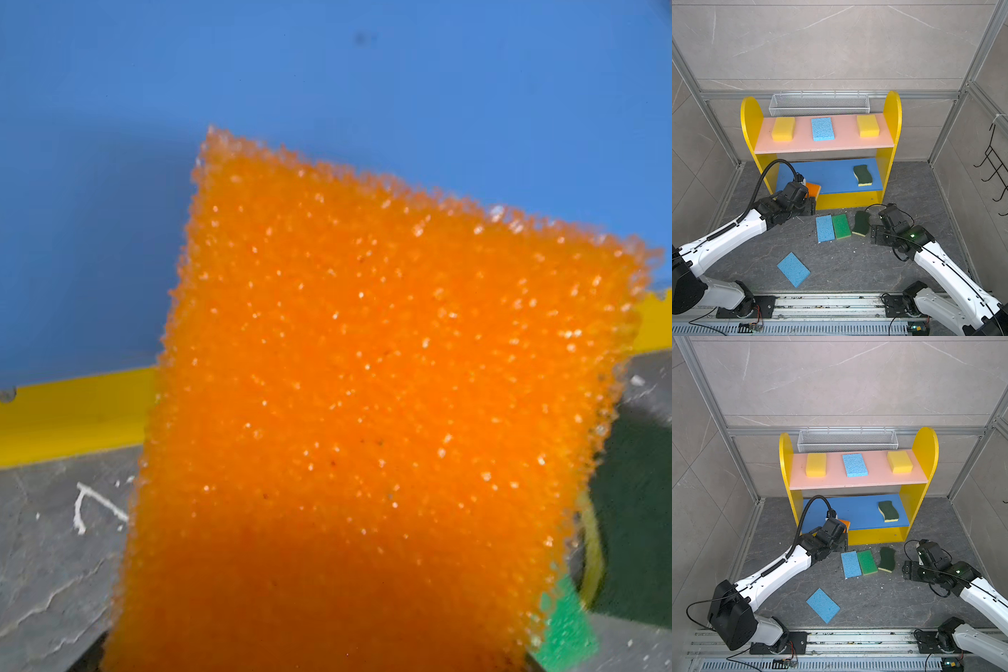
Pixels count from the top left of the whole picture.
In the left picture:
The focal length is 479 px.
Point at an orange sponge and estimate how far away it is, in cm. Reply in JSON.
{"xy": [358, 462], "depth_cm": 7.3}
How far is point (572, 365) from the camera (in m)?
0.072
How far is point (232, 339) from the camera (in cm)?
7.3
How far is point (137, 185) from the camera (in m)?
0.158
